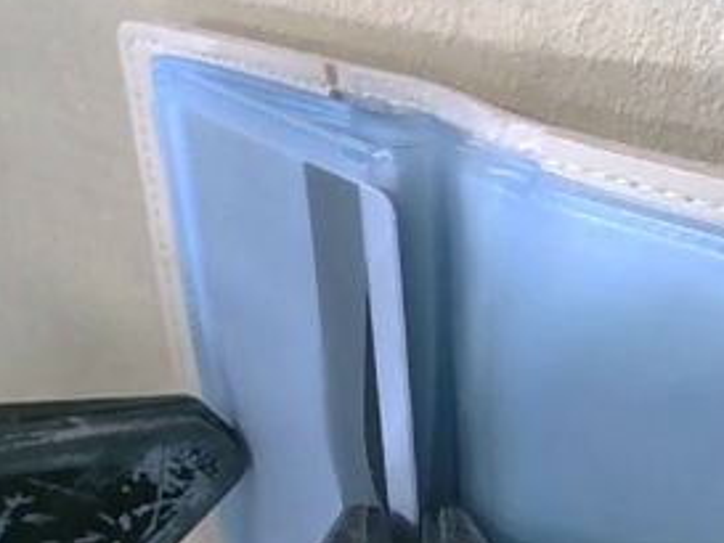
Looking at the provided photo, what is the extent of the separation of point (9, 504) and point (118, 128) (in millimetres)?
86

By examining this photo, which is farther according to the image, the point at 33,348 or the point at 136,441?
the point at 33,348

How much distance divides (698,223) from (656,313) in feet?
0.04

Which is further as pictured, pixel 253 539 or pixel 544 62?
pixel 253 539

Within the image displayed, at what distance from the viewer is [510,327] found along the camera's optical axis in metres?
0.14

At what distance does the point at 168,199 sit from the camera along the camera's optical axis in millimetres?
196

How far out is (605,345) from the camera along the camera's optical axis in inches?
4.99

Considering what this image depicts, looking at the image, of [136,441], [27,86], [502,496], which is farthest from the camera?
[27,86]

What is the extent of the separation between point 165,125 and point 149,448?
0.05 m

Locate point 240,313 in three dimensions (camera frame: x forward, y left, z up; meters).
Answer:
(0.191, 0.020, -0.007)

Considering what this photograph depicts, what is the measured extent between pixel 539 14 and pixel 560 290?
0.03 metres

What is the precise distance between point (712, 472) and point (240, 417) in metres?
0.10

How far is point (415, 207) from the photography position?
0.481ft

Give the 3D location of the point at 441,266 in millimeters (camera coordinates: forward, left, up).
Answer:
(149, -10, 0)

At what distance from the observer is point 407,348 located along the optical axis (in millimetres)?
150

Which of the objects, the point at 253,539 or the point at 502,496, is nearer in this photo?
the point at 502,496

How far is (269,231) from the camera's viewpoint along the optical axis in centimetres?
17.6

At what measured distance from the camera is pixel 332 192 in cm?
15.7

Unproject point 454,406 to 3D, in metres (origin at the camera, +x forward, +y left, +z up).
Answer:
(0.152, -0.012, -0.018)

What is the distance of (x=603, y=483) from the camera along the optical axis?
131mm

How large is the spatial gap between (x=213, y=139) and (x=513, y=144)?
0.07 metres

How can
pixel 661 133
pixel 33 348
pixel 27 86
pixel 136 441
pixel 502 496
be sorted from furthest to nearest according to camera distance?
pixel 33 348, pixel 27 86, pixel 136 441, pixel 502 496, pixel 661 133

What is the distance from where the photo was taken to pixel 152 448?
177 millimetres
